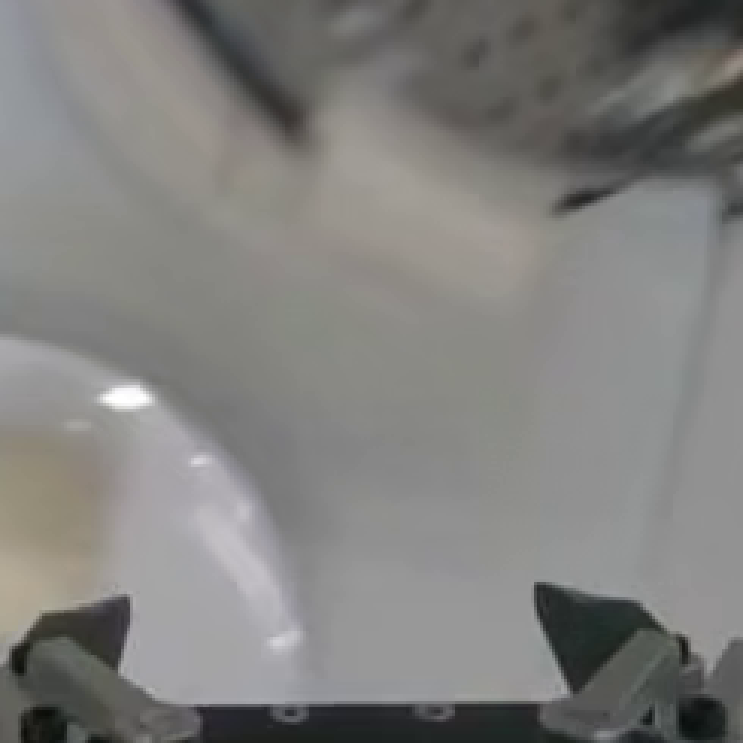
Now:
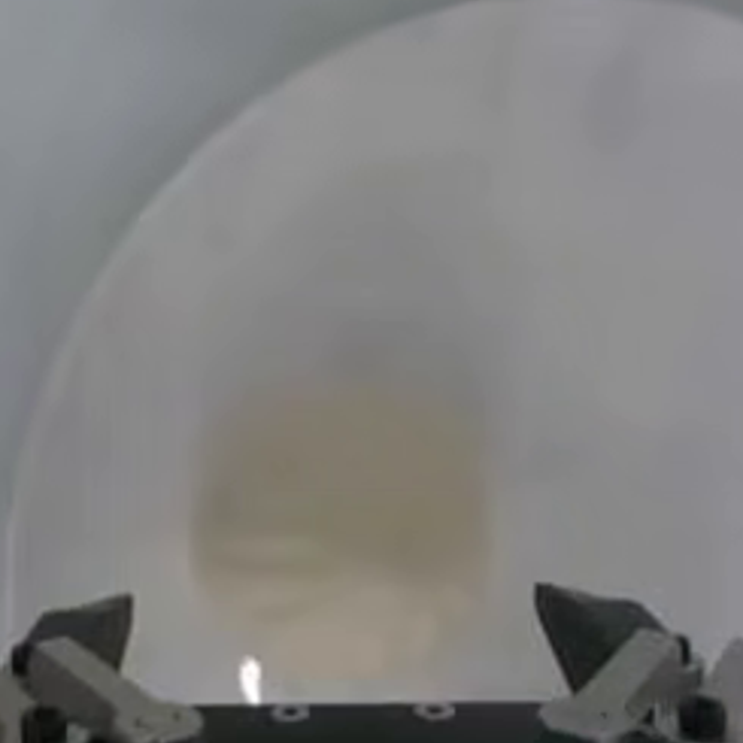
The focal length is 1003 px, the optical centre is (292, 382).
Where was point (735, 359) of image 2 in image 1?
[77, 578]
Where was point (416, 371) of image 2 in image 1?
out of view
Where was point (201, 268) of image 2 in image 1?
out of view
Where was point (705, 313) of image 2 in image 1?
[59, 546]
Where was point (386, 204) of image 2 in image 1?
out of view
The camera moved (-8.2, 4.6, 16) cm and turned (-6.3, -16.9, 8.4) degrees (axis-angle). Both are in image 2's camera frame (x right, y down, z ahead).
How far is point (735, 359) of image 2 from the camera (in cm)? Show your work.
In image 1: (77, 578)
Lens distortion: small
With the camera's turn undone = (77, 578) rotated by (6.3, 16.9, -8.4) degrees = (398, 470)
Disparity in x = 398 - 735 = -337 px
Pixels from centre = 398 - 292 = 106 px
Depth = (focal length × move right - pixels from centre × move ahead) / disparity = (1003 × (-8.2) - 106 × 16) / (-337) = (-8224.6 - 1696) / (-337) = -9920.6 / (-337) = 29.4 cm
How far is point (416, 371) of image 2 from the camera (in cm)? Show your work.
In image 1: out of view, so can't triangulate
Estimated depth ≈ 27.6 cm
